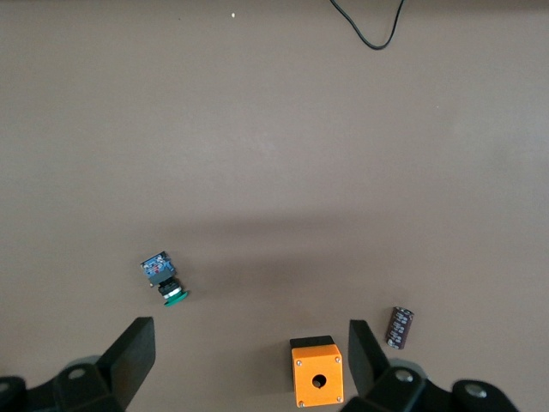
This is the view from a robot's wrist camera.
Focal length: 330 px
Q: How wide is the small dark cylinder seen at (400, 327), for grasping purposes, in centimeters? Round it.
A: 3 centimeters
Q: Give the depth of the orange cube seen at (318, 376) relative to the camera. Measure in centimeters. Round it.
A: 51 centimeters
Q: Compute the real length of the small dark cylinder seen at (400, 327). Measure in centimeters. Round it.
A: 7 centimeters
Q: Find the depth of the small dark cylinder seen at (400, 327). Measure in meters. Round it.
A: 0.55 meters
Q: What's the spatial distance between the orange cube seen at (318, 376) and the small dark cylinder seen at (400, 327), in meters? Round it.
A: 0.16 meters
